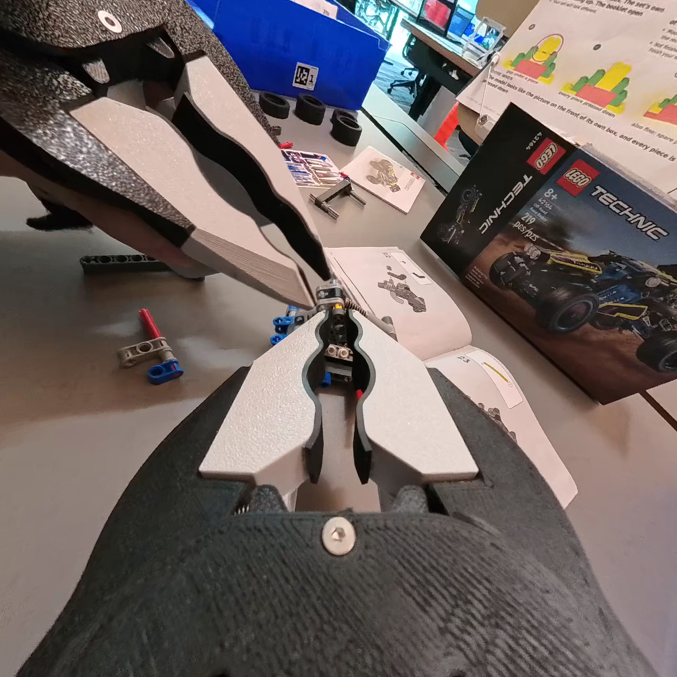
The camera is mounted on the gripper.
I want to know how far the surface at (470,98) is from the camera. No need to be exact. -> 37 cm
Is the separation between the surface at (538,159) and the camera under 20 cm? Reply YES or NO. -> NO
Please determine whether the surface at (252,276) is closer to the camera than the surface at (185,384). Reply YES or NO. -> YES
